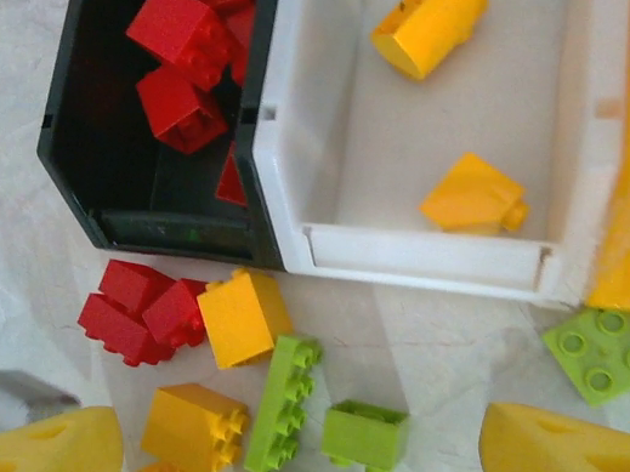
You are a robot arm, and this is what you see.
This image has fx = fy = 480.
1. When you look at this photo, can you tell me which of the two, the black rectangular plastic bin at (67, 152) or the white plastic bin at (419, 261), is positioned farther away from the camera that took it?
Farther: the black rectangular plastic bin
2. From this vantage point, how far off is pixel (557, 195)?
Its depth is about 191 mm.
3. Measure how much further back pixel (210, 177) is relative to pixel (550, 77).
Just about 54 mm.
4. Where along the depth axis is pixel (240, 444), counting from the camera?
Pixel (240, 444) sits about 244 mm away.
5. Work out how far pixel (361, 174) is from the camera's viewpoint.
It's 250 mm away.
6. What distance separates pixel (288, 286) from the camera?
Looks like 255 mm.
